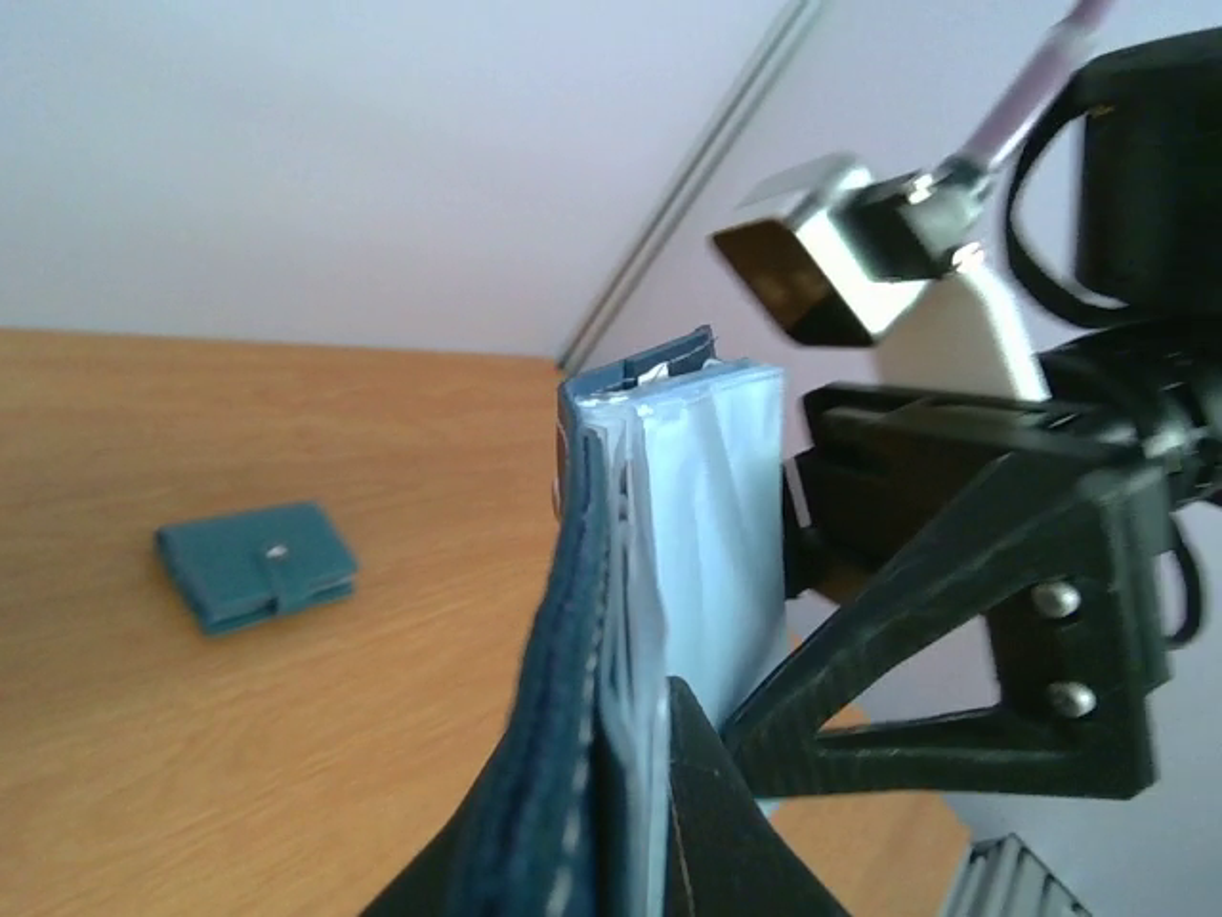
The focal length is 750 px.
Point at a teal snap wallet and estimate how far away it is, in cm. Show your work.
Position in the image: (254, 568)
Edges: (175, 585), (340, 537)
Apparent span = √((340 - 175)² + (585 - 537)²) = 172 px
Real span ≈ 10.4 cm
Distance from the camera = focal length × real span / apparent span = 750 × 10.4 / 172 = 45.3 cm
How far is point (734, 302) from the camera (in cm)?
85.9
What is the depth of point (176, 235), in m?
0.55
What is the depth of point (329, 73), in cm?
53.4
